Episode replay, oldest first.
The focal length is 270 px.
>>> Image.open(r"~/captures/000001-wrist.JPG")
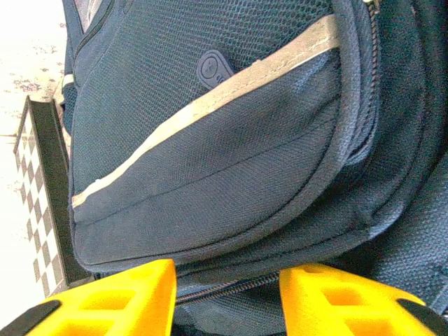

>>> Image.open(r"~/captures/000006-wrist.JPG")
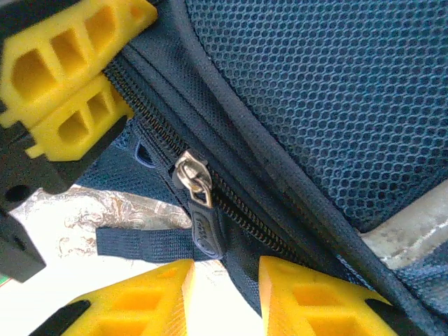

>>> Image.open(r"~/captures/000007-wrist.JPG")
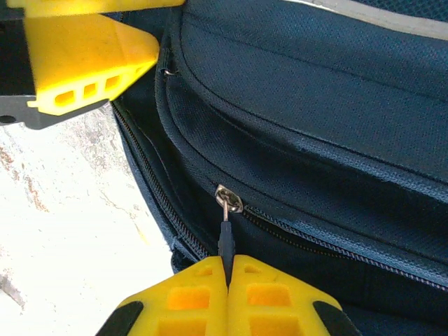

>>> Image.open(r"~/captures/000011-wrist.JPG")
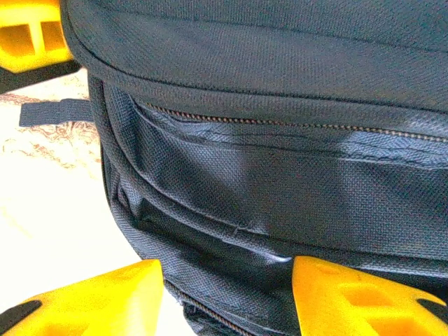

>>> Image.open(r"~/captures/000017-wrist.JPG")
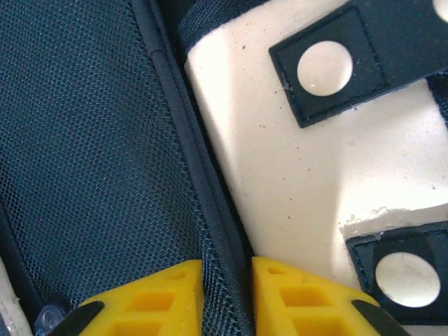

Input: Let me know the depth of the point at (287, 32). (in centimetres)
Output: Looking through the camera, the point at (287, 32) is about 7.4 centimetres away.
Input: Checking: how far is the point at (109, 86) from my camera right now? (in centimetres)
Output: The distance from the camera to the point at (109, 86) comes out to 10.1 centimetres.
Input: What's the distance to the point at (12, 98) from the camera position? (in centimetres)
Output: The point at (12, 98) sits 11.9 centimetres from the camera.
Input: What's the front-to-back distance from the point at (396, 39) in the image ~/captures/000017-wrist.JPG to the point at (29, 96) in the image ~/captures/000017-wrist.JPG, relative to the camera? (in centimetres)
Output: The depth offset of the point at (29, 96) in the image ~/captures/000017-wrist.JPG relative to the point at (396, 39) in the image ~/captures/000017-wrist.JPG is 5.3 centimetres.
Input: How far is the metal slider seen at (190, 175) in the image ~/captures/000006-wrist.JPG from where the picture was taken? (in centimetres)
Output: The metal slider seen at (190, 175) in the image ~/captures/000006-wrist.JPG appears at a camera distance of 8.2 centimetres.
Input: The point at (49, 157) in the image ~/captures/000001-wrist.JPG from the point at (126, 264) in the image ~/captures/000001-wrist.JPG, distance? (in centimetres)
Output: Between the point at (49, 157) in the image ~/captures/000001-wrist.JPG and the point at (126, 264) in the image ~/captures/000001-wrist.JPG, the distance is 41.2 centimetres.
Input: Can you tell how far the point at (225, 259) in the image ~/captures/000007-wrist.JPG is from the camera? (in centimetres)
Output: The distance from the camera to the point at (225, 259) in the image ~/captures/000007-wrist.JPG is 8.7 centimetres.
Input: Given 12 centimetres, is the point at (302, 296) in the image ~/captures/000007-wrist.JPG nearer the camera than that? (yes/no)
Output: yes
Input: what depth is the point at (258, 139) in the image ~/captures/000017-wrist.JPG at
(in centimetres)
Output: The point at (258, 139) in the image ~/captures/000017-wrist.JPG has a depth from the camera of 8.2 centimetres.
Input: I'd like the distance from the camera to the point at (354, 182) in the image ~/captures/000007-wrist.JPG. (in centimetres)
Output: The estimated depth of the point at (354, 182) in the image ~/captures/000007-wrist.JPG from the camera is 9.5 centimetres.
